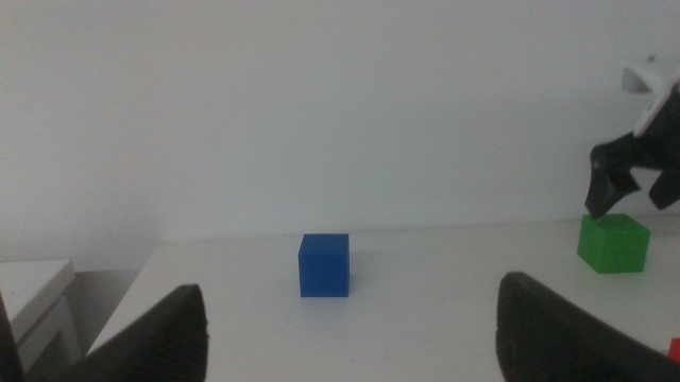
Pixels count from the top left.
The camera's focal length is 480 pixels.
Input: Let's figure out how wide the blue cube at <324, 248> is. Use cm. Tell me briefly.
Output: Somewhere near 5.1 centimeters.
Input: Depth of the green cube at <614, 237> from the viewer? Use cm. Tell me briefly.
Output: 52.2 centimeters from the camera.
